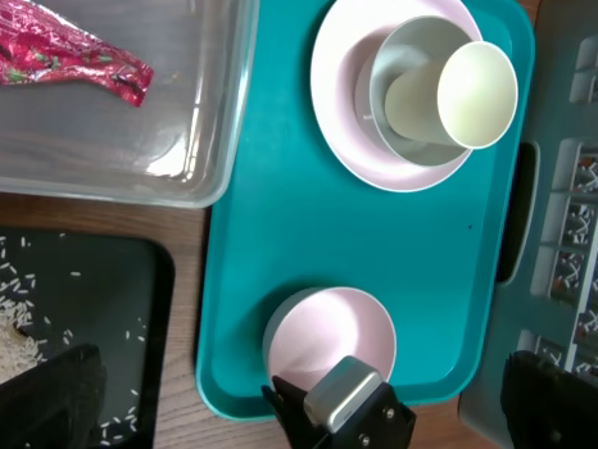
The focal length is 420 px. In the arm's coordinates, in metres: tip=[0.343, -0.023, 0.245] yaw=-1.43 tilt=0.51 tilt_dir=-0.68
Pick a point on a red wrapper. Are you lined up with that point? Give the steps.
Red wrapper: pixel (17, 45)
Where the gripper would land: (180, 226)
Gap right in the image ~ -0.096 m
Gap up in the image ~ 0.117 m
Image right, in the arm's axes = (cos(yaw), sin(yaw)) = (cos(-1.43), sin(-1.43)) = (0.140, -0.990)
Image up, in the arm's axes = (-sin(yaw), cos(yaw)) = (0.990, 0.140)
Move = gap right * image right + gap up * image up = -0.096 * (0.140, -0.990) + 0.117 * (0.990, 0.140) = (0.102, 0.111) m
New position = tip + move = (0.343, -0.023) + (0.102, 0.111) = (0.445, 0.088) m
Length of the move = sqrt(0.102**2 + 0.111**2) = 0.151 m
Lined up (within 0.02 m)? 0.151 >= 0.02, so no
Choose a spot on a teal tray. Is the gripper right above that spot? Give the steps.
Teal tray: pixel (311, 230)
Where the gripper would land: (180, 226)
Gap right in the image ~ 0.111 m
Gap up in the image ~ -0.008 m
Image right, in the arm's axes = (cos(yaw), sin(yaw)) = (cos(-1.43), sin(-1.43)) = (0.140, -0.990)
Image up, in the arm's axes = (-sin(yaw), cos(yaw)) = (0.990, 0.140)
Move = gap right * image right + gap up * image up = 0.111 * (0.140, -0.990) + (-0.008) * (0.990, 0.140) = (0.008, -0.111) m
New position = tip + move = (0.343, -0.023) + (0.008, -0.111) = (0.351, -0.134) m
Length of the move = sqrt(0.008**2 + (-0.111)**2) = 0.111 m
Lined up (within 0.02 m)? 0.111 >= 0.02, so no
